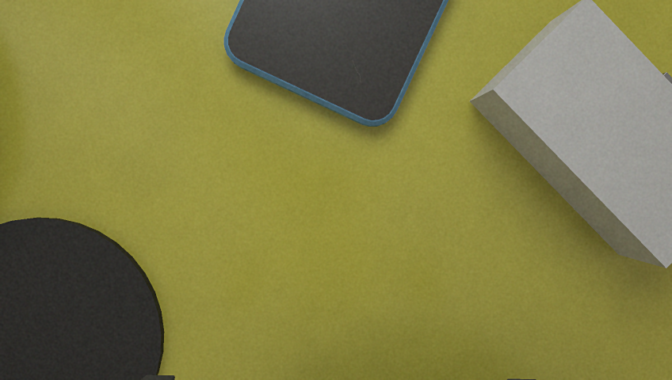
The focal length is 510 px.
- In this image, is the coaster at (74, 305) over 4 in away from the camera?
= yep
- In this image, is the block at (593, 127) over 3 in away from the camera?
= yep
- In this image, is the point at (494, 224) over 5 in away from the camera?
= yep
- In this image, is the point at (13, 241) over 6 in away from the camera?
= yep
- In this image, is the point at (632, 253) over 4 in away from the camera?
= yep
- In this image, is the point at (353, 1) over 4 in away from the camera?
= yep
